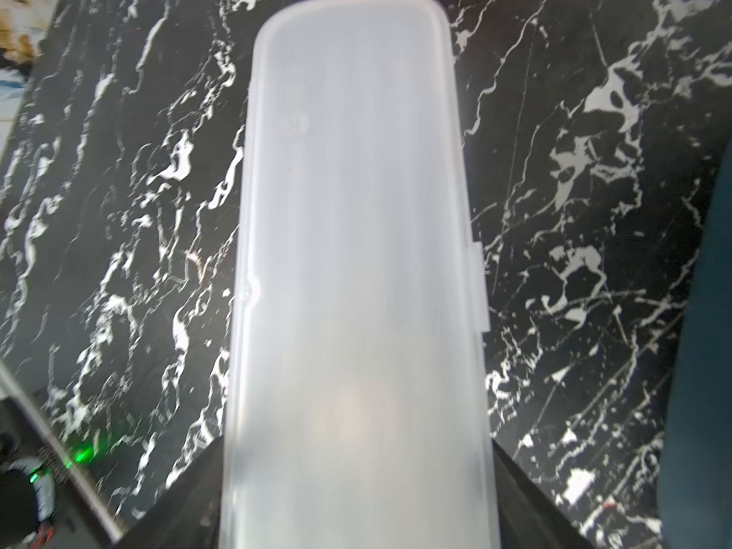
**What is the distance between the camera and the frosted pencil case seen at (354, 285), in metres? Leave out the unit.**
0.091

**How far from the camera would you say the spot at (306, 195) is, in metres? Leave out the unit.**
0.099

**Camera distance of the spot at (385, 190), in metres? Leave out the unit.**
0.097

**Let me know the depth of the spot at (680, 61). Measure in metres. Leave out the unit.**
0.165

